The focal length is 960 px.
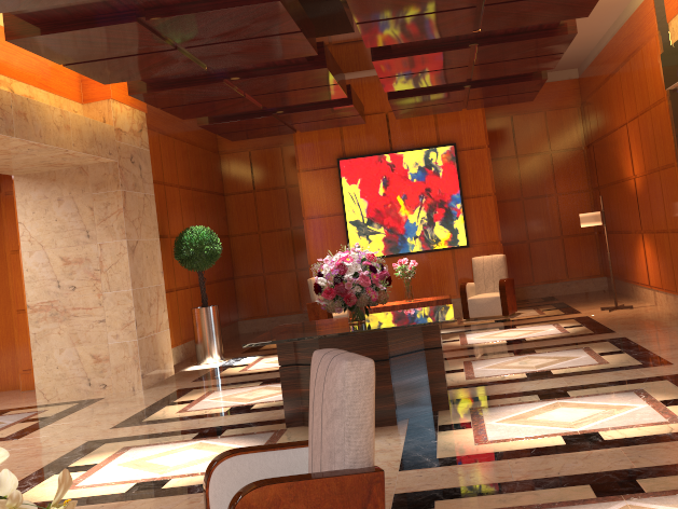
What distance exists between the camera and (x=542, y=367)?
9202 mm

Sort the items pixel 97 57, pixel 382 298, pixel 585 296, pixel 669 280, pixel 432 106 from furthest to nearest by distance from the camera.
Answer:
pixel 585 296 → pixel 432 106 → pixel 669 280 → pixel 97 57 → pixel 382 298

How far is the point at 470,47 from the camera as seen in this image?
984cm

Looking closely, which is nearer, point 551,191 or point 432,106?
point 432,106

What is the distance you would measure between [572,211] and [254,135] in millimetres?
6436

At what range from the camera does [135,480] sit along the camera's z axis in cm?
657

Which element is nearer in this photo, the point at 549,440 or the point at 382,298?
the point at 549,440

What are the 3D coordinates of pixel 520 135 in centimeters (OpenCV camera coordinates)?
(341, -224, 1774)

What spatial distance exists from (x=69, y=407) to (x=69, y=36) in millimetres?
4882

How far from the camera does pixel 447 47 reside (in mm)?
9865

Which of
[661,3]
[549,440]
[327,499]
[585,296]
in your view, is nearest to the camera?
[327,499]

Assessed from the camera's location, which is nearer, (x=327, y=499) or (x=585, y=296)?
(x=327, y=499)

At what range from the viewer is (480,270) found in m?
15.2

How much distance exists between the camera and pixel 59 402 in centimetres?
1137

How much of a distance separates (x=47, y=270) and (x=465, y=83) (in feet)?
19.2

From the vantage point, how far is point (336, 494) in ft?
11.1

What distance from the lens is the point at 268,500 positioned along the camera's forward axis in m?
3.34

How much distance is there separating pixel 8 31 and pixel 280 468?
4.88 m

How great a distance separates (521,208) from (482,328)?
15.7 ft

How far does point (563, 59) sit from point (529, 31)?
7103mm

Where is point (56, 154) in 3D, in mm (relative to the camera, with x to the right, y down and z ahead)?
(-3009, -1068, 10248)

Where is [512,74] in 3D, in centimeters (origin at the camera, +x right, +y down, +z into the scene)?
(231, -239, 1253)

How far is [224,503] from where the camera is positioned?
3.91 meters
